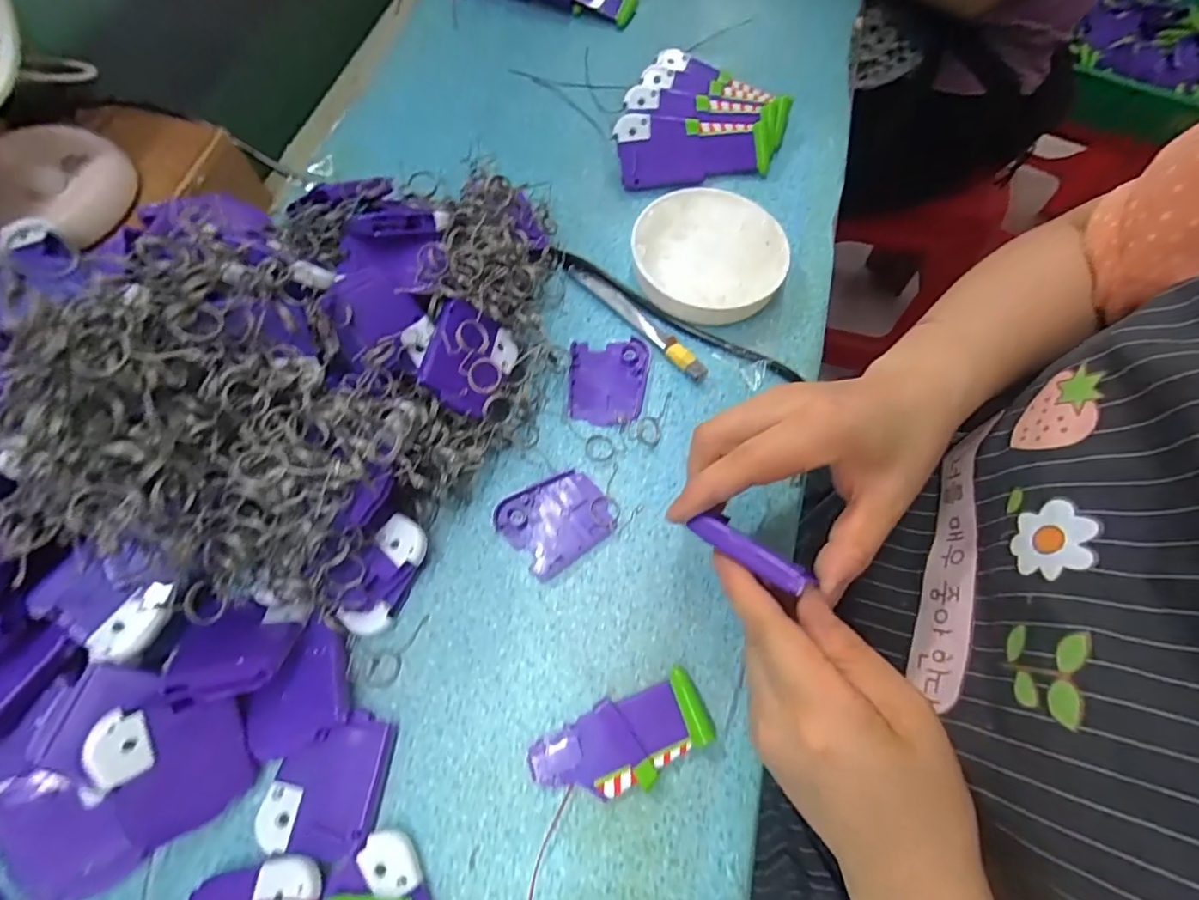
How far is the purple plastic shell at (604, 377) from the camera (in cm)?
35.4
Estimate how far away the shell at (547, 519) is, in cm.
31.9
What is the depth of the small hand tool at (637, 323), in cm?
36.8
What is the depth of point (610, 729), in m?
0.26
